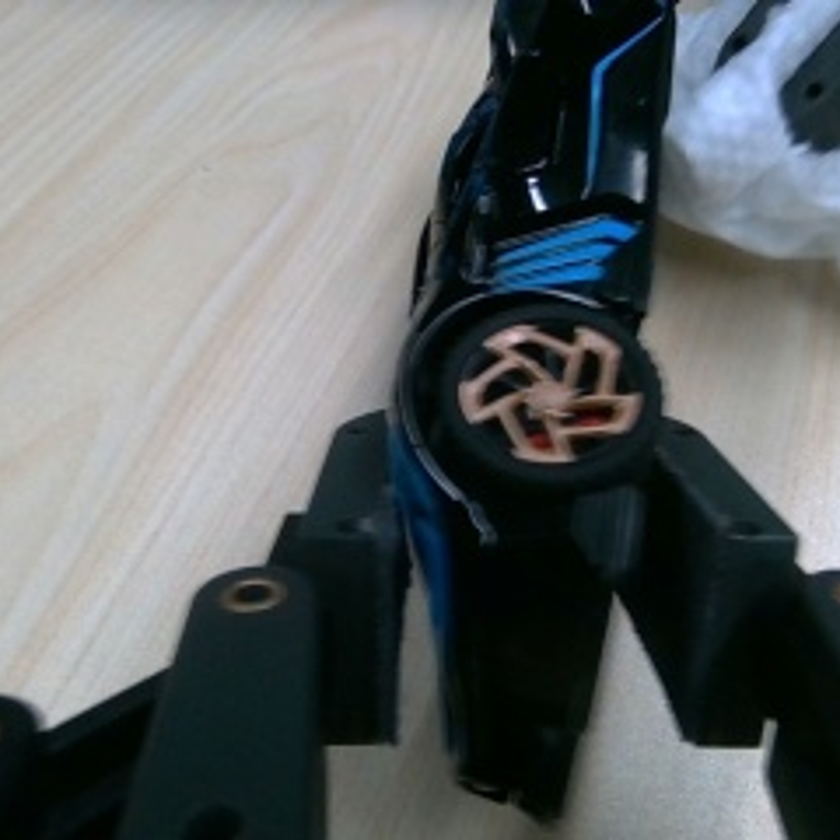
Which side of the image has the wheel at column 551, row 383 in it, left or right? Right.
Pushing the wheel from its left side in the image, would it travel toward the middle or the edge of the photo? The edge.
